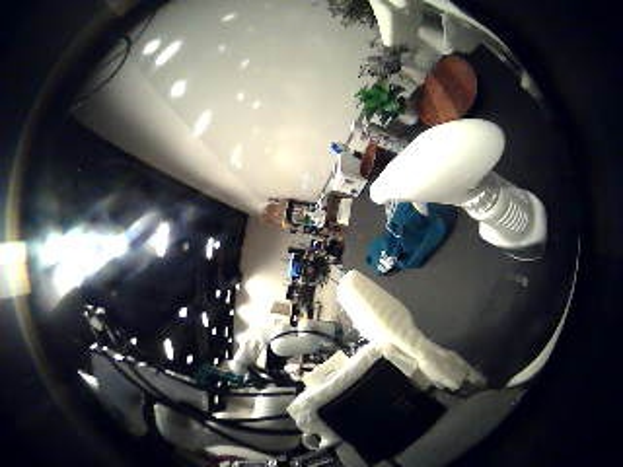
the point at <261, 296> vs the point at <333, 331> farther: the point at <261, 296>
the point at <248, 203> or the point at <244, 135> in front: the point at <244, 135>
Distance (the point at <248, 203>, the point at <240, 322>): 483.3 centimeters
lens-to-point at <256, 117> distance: 83.6 centimeters
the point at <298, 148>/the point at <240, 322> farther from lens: the point at <240, 322>
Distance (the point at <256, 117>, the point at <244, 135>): 26.8 centimeters
